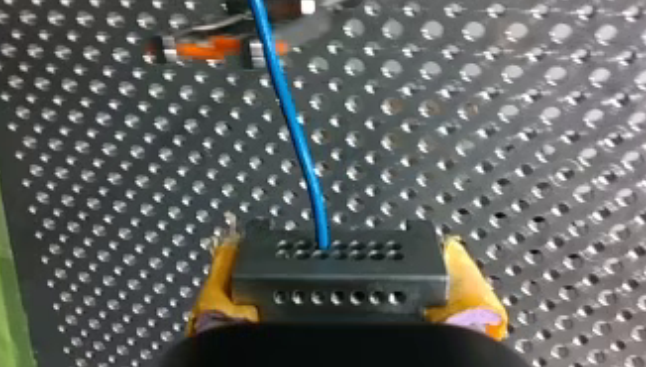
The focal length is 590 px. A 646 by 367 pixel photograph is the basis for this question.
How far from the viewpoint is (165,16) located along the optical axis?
33.4 cm

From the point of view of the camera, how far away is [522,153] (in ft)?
1.011

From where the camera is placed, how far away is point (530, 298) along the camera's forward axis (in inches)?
13.38

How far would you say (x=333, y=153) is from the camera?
33.9cm

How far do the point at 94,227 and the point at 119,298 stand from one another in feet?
0.187

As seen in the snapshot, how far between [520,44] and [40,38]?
27.6cm

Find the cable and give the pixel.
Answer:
(290,104)

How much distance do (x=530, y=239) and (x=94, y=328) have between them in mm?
320

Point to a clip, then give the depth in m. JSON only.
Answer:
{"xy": [234, 36], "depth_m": 0.159}

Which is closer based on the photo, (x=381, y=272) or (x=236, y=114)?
(x=381, y=272)

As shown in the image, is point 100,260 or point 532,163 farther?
point 100,260

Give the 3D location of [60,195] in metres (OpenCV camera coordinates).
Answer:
(-0.178, 0.008, 0.408)

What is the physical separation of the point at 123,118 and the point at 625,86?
279 millimetres

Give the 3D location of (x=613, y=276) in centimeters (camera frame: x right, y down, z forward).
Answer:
(15.6, 5.0, 32.1)

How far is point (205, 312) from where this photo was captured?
0.114m

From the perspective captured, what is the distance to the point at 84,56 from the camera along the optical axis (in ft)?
1.178

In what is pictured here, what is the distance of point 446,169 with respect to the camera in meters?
0.323

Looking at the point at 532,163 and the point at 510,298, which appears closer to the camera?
the point at 532,163

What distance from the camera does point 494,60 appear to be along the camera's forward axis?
294 mm

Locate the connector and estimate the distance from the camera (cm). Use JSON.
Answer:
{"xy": [337, 268], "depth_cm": 11.4}
